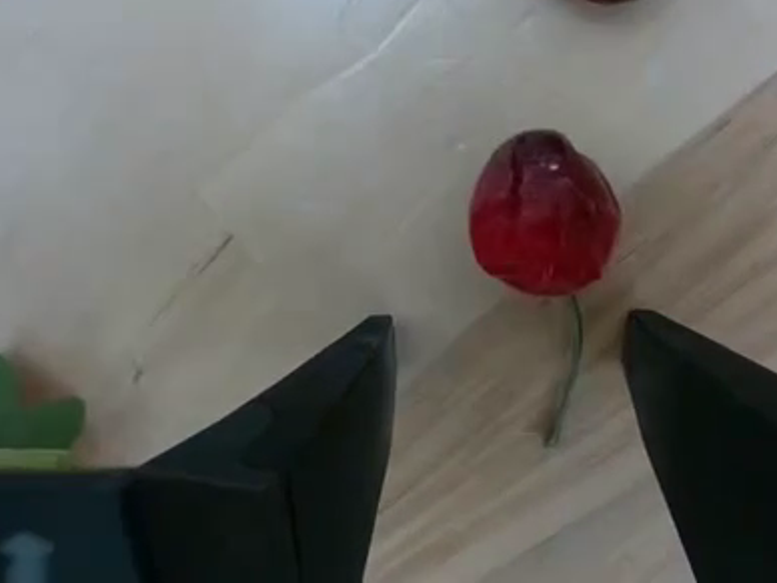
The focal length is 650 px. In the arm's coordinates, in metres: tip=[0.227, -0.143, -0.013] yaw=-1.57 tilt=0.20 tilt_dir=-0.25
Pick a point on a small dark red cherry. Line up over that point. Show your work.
Small dark red cherry: at (547, 213)
Going straight down, the gripper lands at: (507, 337)
Gap right in the image: about 0.003 m
Gap up in the image: about 0.023 m
Image right, in the arm's axes = (cos(yaw), sin(yaw)) = (cos(-1.57), sin(-1.57)) = (0.001, -1.000)
Image up, in the arm's axes = (-sin(yaw), cos(yaw)) = (1.000, 0.001)
Move = gap right * image right + gap up * image up = 0.003 * (0.001, -1.000) + 0.023 * (1.000, 0.001) = (0.023, -0.003) m
Goal = tip + move = (0.227, -0.143) + (0.023, -0.003) = (0.250, -0.146) m
Distance to move = sqrt(0.023^2 + (-0.003)^2) = 0.023 m
Already lined up (within 0.02 m)? 0.023 >= 0.02, so no
